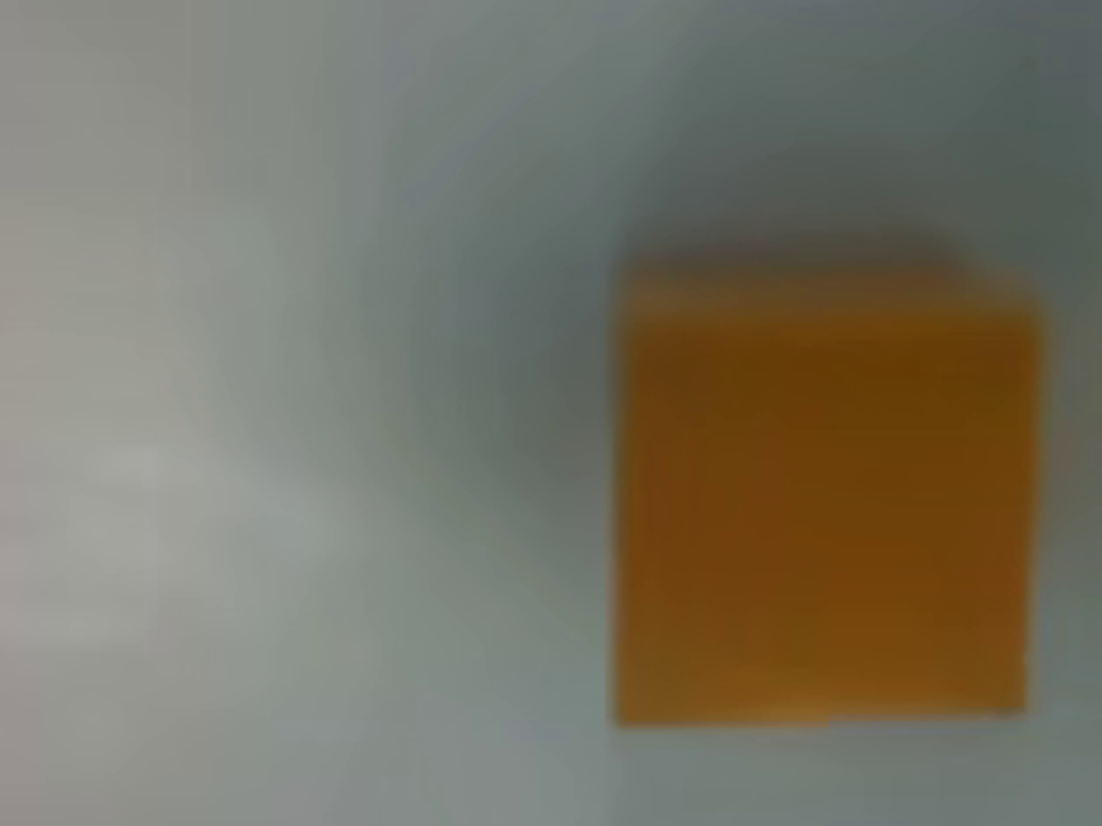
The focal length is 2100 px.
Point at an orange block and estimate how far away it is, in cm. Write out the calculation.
Position in the image: (823, 428)
Endpoints: (620, 497), (1033, 497)
Size in pixels = 1033 - 620 = 413 px
Real size ≈ 3.8 cm
Depth = focal length × real size / size in pixels = 2100 × 3.8 / 413 = 19.3 cm
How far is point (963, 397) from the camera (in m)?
0.195
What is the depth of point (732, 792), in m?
0.242
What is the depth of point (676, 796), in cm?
24.1
